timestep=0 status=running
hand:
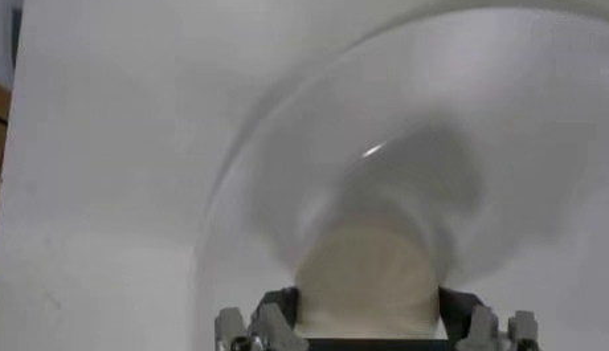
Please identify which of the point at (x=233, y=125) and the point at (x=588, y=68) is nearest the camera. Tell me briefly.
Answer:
The closer one is the point at (x=588, y=68).
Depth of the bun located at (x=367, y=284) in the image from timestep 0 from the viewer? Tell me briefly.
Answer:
Looks like 22.6 centimeters.
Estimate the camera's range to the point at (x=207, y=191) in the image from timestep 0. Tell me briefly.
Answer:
Estimated at 25.9 centimeters.
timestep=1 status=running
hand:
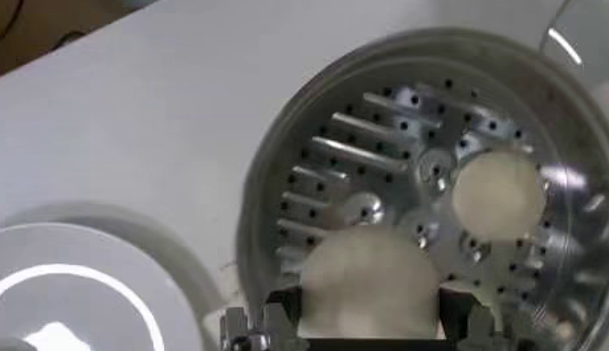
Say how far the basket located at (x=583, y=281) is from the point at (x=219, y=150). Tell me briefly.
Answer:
Straight line: 38.5 centimeters.
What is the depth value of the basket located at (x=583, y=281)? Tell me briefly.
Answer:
About 33.5 centimeters.
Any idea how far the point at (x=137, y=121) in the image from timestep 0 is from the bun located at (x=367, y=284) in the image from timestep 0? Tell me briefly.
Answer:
Around 16.3 centimeters, point to point.
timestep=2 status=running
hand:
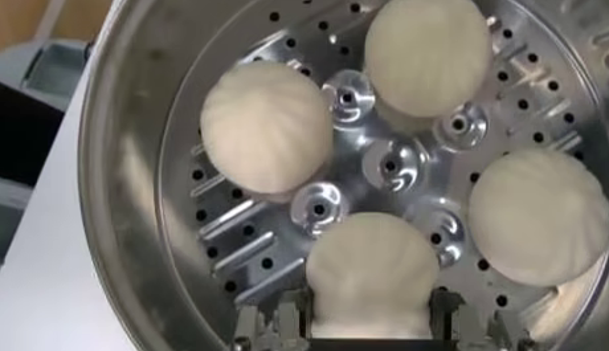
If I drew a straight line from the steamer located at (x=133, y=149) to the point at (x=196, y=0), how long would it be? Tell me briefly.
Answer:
Roughly 9.2 centimeters in a straight line.
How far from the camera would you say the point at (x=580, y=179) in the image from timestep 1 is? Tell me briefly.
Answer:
Somewhere near 34.6 centimeters.
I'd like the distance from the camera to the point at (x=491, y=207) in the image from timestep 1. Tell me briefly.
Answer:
I'd say 33.0 centimeters.
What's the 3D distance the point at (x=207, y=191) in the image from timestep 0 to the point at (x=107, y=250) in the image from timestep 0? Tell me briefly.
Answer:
Just about 6.9 centimeters.
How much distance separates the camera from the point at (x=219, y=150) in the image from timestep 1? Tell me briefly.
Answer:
I'd estimate 50.9 centimeters.
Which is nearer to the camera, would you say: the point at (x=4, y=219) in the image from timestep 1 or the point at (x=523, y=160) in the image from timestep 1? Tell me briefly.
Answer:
It looks like the point at (x=523, y=160) in the image from timestep 1 is nearer.
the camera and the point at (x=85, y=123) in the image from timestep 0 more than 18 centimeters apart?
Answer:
yep
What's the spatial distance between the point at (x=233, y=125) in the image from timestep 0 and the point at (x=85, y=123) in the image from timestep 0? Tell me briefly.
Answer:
9.0 centimeters
